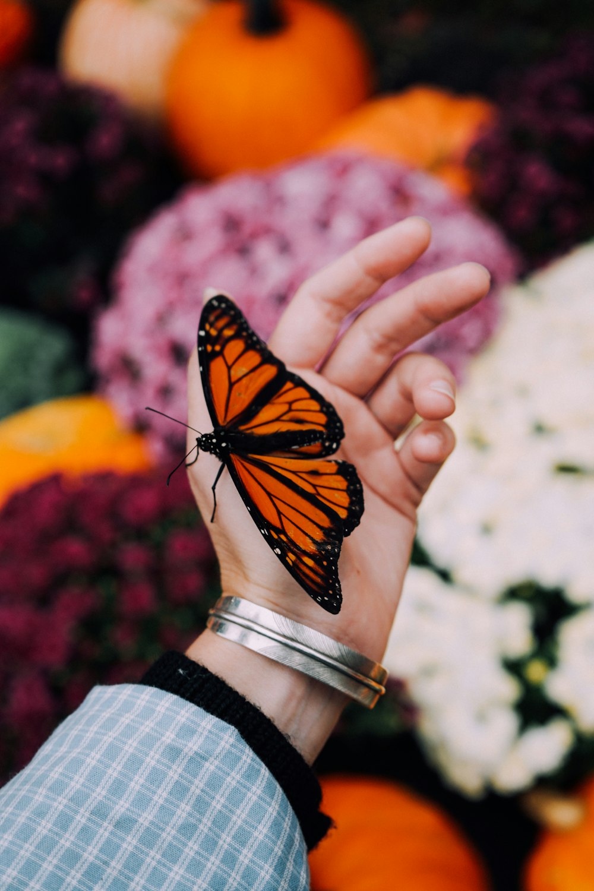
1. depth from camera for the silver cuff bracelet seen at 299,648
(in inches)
Approximately 9.9 inches.
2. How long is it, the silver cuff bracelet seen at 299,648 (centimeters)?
Around 5.9 centimeters long.
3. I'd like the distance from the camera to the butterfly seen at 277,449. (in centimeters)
The butterfly seen at 277,449 sits about 25.5 centimeters away.
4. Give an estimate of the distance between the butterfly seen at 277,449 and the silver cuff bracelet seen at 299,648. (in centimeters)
About 6.1 centimeters apart.
